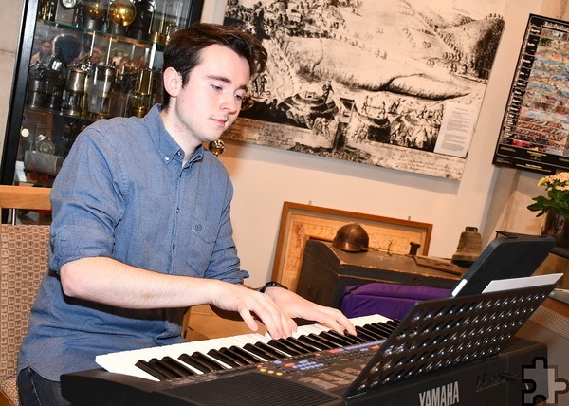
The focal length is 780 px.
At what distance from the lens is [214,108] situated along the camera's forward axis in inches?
84.3

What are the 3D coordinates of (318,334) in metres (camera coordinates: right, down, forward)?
(0.08, 0.31, 1.86)

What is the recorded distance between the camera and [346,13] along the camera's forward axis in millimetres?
4789

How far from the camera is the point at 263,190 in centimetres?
495

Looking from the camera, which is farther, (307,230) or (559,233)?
(307,230)

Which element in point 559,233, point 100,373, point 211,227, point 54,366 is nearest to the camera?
point 100,373

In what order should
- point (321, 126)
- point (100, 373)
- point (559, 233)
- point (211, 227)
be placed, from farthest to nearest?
point (321, 126), point (559, 233), point (211, 227), point (100, 373)

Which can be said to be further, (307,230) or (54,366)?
(307,230)

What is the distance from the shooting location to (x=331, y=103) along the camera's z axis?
492cm

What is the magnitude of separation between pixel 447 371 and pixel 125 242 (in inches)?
35.9

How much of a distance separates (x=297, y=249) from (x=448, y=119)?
1.32 metres

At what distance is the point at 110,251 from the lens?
185 cm

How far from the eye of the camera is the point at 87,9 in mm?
4383

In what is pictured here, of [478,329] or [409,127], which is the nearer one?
[478,329]

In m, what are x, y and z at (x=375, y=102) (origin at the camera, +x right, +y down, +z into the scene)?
(0.58, -0.64, 4.99)

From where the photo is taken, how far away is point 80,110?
14.7 ft

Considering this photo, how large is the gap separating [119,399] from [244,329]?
342cm

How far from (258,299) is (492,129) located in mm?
3950

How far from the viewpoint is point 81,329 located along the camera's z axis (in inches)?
78.3

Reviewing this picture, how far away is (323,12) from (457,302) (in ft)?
11.7

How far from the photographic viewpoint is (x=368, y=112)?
500 cm

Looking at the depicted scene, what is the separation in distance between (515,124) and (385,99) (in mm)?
866

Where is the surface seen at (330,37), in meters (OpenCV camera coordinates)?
(0.28, -1.01, 4.80)
